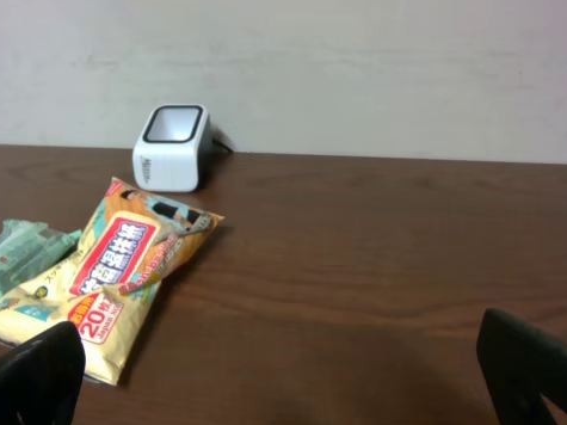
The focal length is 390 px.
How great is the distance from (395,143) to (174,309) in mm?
405

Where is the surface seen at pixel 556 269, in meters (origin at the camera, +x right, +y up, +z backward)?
(0.254, -0.053, -0.365)

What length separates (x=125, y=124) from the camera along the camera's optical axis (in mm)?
635

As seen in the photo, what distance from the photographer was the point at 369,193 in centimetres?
49.8

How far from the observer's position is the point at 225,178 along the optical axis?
548mm

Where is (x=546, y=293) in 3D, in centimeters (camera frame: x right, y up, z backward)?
(22.7, -7.0, -33.9)

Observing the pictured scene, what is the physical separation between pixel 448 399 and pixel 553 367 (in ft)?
0.706

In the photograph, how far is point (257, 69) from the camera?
55.5 cm

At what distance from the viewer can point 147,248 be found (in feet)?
1.079

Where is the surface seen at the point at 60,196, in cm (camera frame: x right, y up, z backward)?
(-30.3, 2.2, -51.5)

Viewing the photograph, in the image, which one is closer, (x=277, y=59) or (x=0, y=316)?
(x=0, y=316)

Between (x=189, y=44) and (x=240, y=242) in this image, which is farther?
(x=189, y=44)

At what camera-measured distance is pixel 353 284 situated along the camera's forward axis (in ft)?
1.162

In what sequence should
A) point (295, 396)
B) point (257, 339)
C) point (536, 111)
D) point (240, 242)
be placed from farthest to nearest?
point (536, 111), point (240, 242), point (257, 339), point (295, 396)

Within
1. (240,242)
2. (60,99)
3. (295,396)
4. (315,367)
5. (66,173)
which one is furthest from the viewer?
(60,99)

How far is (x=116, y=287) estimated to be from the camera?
296mm

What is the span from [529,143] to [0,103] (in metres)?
0.847

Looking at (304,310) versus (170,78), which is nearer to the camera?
(304,310)

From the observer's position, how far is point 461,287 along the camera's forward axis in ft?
1.141

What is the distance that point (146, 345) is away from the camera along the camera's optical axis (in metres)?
0.300

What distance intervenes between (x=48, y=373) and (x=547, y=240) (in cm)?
45.6

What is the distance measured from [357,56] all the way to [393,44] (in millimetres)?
48

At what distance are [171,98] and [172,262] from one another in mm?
355
